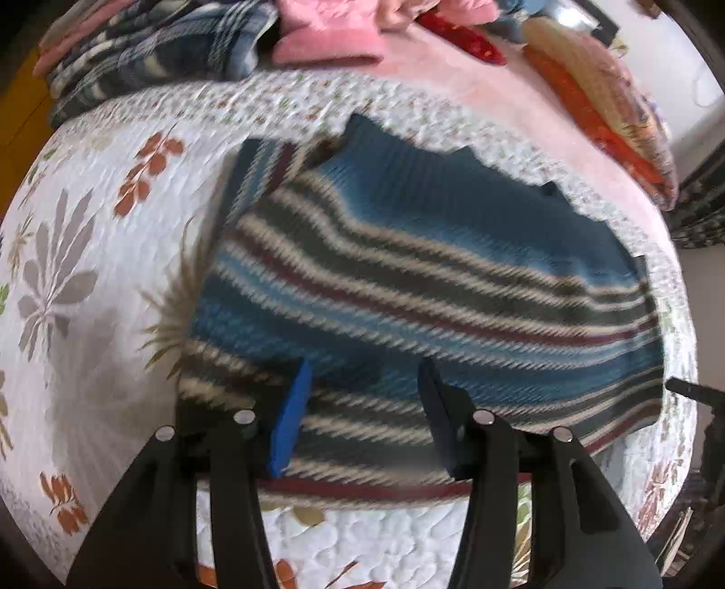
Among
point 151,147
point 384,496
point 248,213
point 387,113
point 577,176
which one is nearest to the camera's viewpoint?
point 384,496

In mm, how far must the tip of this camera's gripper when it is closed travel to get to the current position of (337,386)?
16

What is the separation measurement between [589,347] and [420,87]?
0.36 metres

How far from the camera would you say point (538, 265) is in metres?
0.18

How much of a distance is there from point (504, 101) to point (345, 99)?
0.32 meters

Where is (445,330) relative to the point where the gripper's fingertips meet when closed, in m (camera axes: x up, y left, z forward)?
(0.016, -0.046, 0.020)

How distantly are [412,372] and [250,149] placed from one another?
18.6cm

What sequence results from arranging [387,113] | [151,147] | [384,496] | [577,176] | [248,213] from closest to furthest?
[384,496]
[248,213]
[151,147]
[387,113]
[577,176]

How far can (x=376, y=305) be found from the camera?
14.9 cm

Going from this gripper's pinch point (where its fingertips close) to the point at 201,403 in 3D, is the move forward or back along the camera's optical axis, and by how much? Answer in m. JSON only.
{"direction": "back", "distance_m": 0.029}

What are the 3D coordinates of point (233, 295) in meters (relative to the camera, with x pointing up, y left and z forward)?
(0.001, 0.062, 0.122)

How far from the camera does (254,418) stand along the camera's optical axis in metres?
0.07

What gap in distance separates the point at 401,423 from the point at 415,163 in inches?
6.91

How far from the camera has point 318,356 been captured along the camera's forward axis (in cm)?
13.2

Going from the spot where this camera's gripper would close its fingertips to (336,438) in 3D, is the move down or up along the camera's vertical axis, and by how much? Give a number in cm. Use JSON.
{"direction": "down", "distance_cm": 3.3}

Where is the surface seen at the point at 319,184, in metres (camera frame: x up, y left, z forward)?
(0.065, 0.026, 0.149)

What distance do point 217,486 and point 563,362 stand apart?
0.21 m

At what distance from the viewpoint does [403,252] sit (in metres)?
0.17

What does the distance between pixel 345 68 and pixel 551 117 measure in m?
0.45

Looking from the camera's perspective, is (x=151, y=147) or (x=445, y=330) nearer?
(x=445, y=330)

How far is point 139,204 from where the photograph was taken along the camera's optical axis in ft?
0.52

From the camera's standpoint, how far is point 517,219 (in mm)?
192

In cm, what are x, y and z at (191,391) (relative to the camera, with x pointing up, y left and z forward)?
(-4.2, 7.7, 10.2)

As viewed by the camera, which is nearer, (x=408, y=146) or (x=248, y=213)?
(x=248, y=213)

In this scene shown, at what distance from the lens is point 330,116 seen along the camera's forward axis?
22.6cm

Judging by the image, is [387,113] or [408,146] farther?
[387,113]

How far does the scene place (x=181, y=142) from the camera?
0.18 metres
